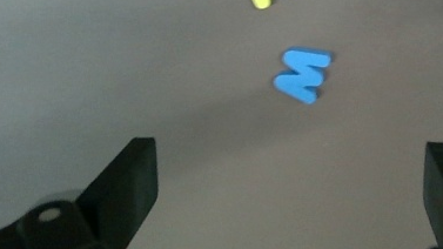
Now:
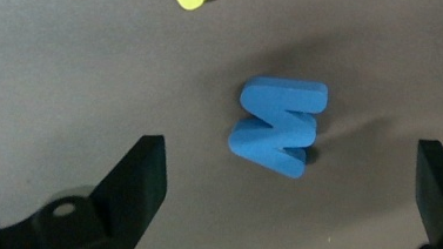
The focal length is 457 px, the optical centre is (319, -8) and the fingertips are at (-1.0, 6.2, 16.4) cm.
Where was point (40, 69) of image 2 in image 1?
[171, 35]
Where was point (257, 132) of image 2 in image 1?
[290, 77]
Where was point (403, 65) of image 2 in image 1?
[371, 43]
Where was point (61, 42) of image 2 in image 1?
[186, 21]
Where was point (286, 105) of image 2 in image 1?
[307, 62]
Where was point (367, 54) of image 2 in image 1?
[352, 36]
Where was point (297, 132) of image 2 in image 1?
[312, 77]
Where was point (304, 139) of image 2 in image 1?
[316, 81]
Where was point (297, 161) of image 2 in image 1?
[311, 94]
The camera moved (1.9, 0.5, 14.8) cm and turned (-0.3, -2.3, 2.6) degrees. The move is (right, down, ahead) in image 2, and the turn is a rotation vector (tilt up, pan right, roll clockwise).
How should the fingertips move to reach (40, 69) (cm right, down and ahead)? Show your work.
Match in image 1: (171, 35)
Lens distortion: small
Corrected for the turn = (171, 35) rotated by (0.3, 2.3, -2.6) degrees = (193, 38)
Shift in x = 193 - 40 = 153 px
Pixels from centre = 193 - 319 = -126 px
Depth = (focal length * move right - pixels from centre * move ahead) / shift = (457 * 1.9 - (-126) * 14.8) / 153 = (868.3 - (-1864.8)) / 153 = 2733.1 / 153 = 17.9 cm
Right of the camera ≈ -11.1 cm
Down from the camera ≈ 3.1 cm
Offset = (right, down, depth) - fingertips = (-11.1, 3.1, 17.9) - (-1.0, 6.2, 16.4) = (-10.1, -3.1, 1.5) cm
If I closed now, would that point be between the fingertips? no
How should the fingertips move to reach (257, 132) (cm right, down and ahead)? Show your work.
Match in image 1: (290, 77)
Lens distortion: small
Corrected for the turn = (290, 77) rotated by (0.3, 2.3, -2.6) degrees = (312, 75)
Shift in y = 75 - 132 = -57 px
Pixels from centre = 75 - (-8) = 83 px
Depth = (focal length * move down - pixels from centre * move ahead) / shift = (457 * 0.5 - 83 * 14.8) / (-57) = (228.5 - 1228.4) / (-57) = -999.9 / (-57) = 17.5 cm
Right of the camera = (x - centre x) * depth / focal length = (257 - 319) * 17.5 / 457 = -2.4 cm
Down from the camera = (y - centre y) * depth / focal length = (132 - (-8)) * 17.5 / 457 = 5.4 cm
Offset = (right, down, depth) - fingertips = (-2.4, 5.4, 17.5) - (-1.0, 6.2, 16.4) = (-1.4, -0.8, 1.1) cm
If I closed now, would that point be between the fingertips? maybe
